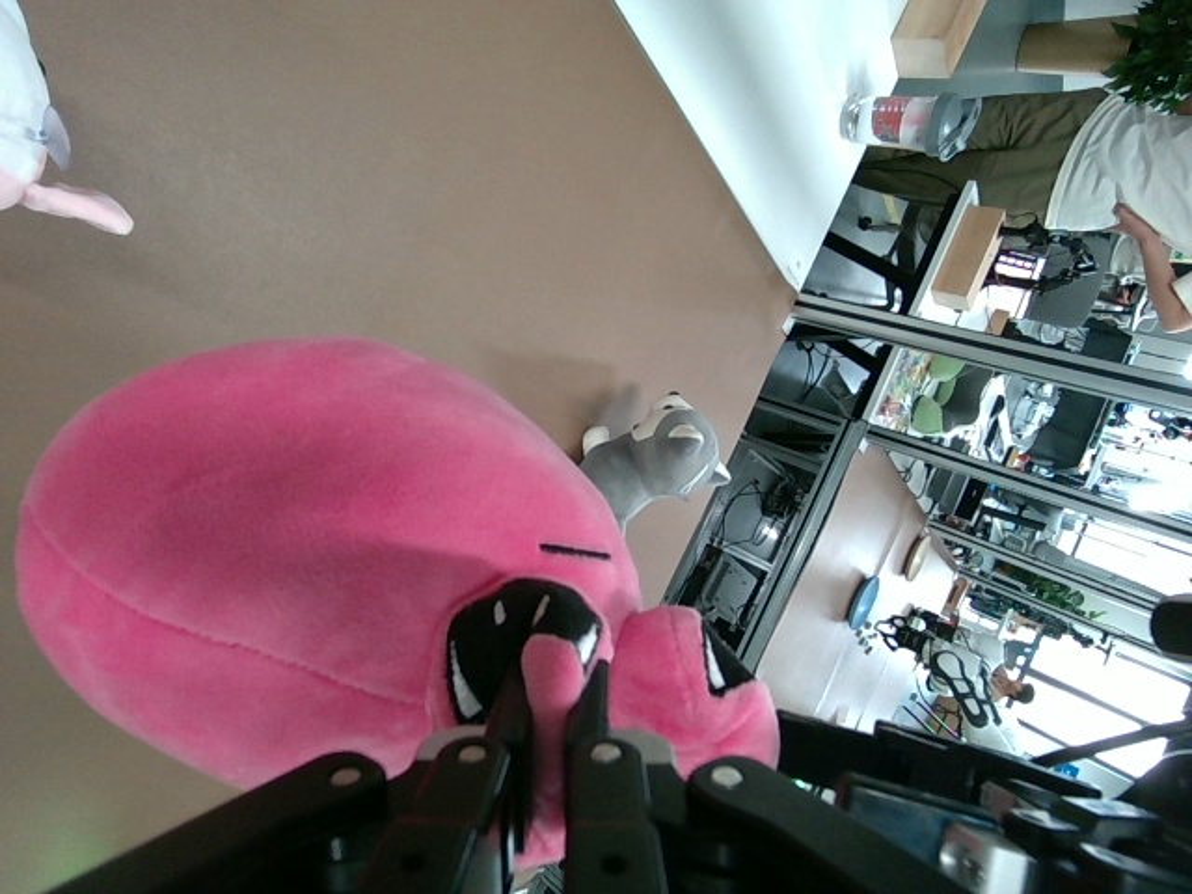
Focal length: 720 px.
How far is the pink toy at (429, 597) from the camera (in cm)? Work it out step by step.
True size ≈ 18.1 cm
Endpoints: (28, 487), (764, 689)
Size in the image = √((764 − 28)² + (689 − 487)²) = 763 px
Distance from the camera = focal length × true size ÷ size in the image = 720 × 18.1 ÷ 763 = 17.1 cm
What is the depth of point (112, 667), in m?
0.159
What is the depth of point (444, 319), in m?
0.693
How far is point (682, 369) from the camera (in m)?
1.047
